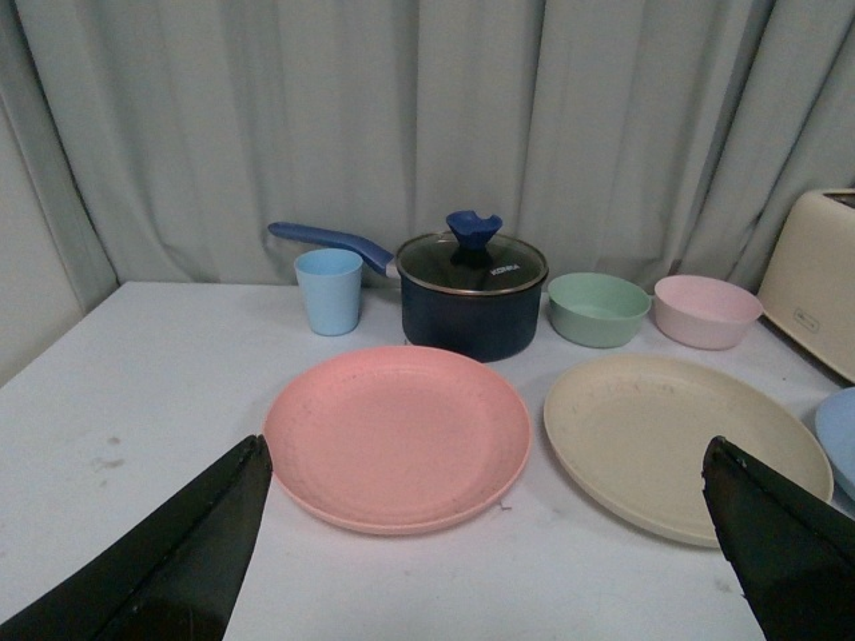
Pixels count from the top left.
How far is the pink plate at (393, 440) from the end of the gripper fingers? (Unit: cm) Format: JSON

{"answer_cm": 37.4}

